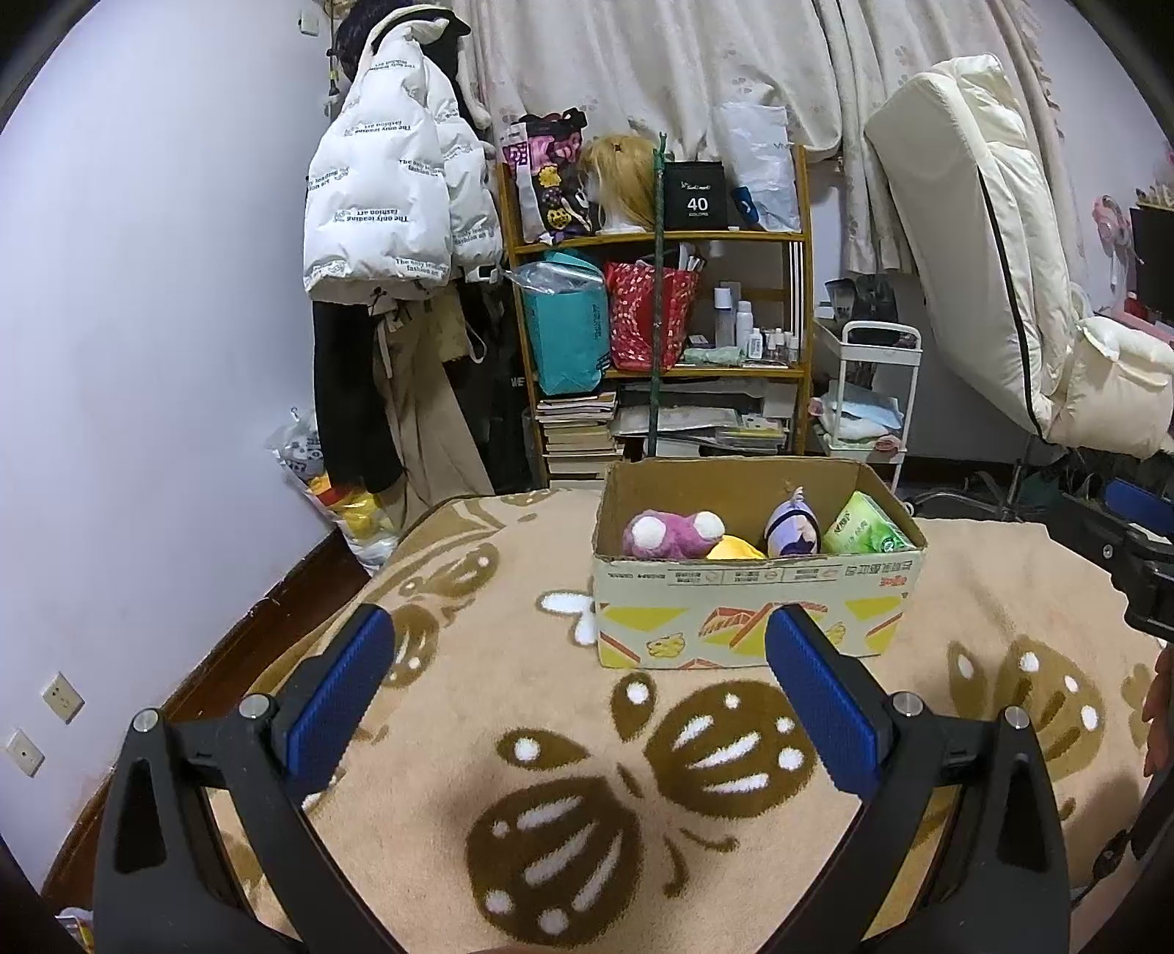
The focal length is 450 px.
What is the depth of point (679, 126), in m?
0.85
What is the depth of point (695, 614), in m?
0.29
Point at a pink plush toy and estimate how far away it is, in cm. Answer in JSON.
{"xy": [658, 534], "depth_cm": 27.0}
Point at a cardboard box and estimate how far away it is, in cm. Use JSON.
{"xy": [666, 614], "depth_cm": 29.2}
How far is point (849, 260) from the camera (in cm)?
95.7
